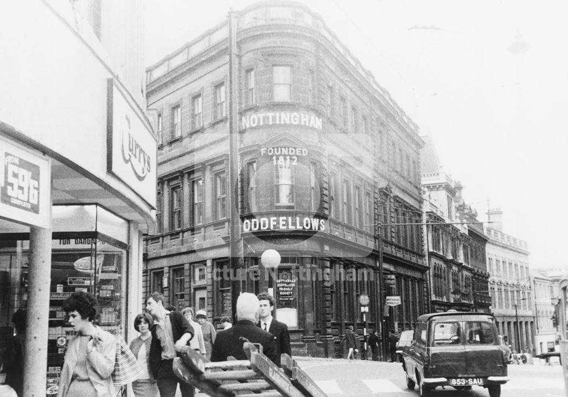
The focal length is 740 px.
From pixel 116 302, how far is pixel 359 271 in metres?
25.4

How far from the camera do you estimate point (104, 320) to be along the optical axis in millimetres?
12125

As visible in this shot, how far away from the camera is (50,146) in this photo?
7.64 meters

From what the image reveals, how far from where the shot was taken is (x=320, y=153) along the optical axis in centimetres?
3247

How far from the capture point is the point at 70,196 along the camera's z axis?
36.1ft

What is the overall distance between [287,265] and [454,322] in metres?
16.7

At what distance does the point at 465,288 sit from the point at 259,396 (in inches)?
2559

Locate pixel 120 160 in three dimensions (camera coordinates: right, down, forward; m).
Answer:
(-2.33, -0.54, 10.55)

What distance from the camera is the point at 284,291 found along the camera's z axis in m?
31.1

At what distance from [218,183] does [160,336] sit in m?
25.1

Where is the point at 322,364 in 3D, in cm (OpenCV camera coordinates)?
(138, 591, 2622)

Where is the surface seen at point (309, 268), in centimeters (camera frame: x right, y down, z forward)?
(108, 300, 3148)

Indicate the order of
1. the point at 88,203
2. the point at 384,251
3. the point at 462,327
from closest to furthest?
the point at 88,203, the point at 462,327, the point at 384,251

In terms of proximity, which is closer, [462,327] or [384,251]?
[462,327]

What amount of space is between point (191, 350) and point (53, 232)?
6.92 m

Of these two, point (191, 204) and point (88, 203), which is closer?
point (88, 203)

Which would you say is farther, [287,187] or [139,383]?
[287,187]

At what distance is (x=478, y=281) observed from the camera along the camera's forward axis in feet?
244

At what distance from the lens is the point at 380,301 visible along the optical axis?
34.8m

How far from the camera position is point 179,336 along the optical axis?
29.2 feet

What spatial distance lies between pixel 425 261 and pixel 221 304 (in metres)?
23.1

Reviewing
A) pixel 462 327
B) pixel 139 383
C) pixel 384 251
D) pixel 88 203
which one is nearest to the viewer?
pixel 139 383

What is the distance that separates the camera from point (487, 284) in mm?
77938
